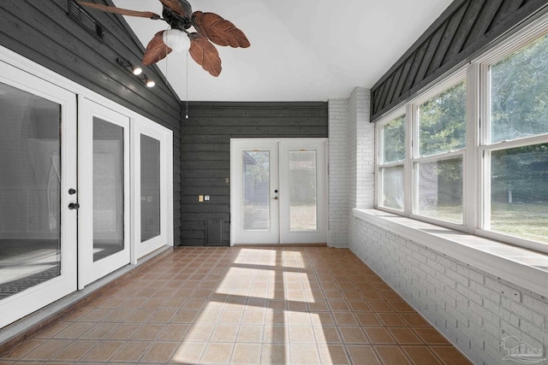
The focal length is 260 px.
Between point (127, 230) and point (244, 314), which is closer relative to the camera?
point (244, 314)

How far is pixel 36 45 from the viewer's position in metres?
2.10

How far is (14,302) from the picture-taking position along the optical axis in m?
1.96

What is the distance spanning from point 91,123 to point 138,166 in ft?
3.02

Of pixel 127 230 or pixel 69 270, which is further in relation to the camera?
pixel 127 230

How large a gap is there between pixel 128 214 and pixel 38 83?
5.65ft

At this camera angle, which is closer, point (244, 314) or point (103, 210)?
point (244, 314)

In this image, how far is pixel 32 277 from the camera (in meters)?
2.12

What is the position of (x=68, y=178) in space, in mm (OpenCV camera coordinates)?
(-1924, -40, 2424)

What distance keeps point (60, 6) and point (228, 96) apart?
8.62 ft

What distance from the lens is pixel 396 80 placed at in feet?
11.4

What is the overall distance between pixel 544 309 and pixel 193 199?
467cm

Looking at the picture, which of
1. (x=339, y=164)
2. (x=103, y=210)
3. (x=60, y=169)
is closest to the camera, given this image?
(x=60, y=169)

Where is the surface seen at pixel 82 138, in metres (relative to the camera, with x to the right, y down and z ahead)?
(-1.91, -0.44, 2.59)

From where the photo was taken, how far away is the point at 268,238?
5.03 metres

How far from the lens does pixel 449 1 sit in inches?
90.5

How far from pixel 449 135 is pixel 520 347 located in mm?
1726

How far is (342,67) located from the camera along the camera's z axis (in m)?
3.79

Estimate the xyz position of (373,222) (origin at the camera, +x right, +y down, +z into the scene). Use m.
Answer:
(1.36, 0.55, 3.54)

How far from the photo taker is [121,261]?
10.7ft

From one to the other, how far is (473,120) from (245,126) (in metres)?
3.62

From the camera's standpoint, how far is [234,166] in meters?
5.01

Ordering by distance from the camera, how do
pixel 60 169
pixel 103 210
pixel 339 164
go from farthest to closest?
1. pixel 339 164
2. pixel 103 210
3. pixel 60 169
